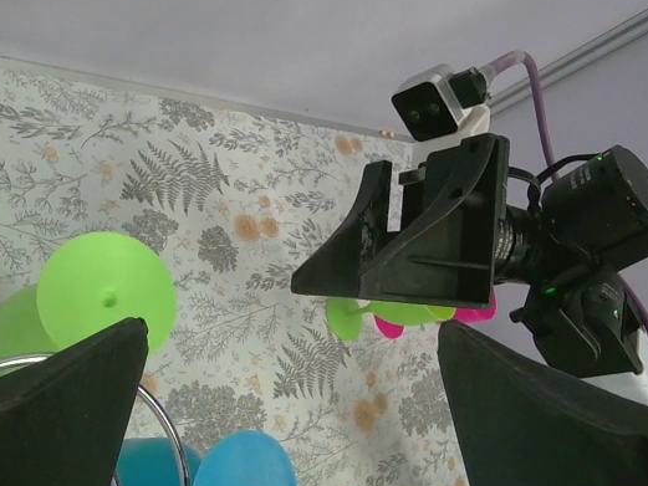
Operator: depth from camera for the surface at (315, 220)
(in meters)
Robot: Approximately 0.752 meters.
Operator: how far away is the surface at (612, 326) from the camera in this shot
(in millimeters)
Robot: 352 millimeters from the camera.
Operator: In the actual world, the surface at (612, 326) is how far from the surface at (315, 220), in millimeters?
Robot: I get 467 millimeters.
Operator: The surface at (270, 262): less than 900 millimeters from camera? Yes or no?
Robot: Yes.
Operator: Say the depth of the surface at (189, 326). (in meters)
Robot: Approximately 0.547 meters.
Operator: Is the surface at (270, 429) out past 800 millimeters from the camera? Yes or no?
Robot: No.
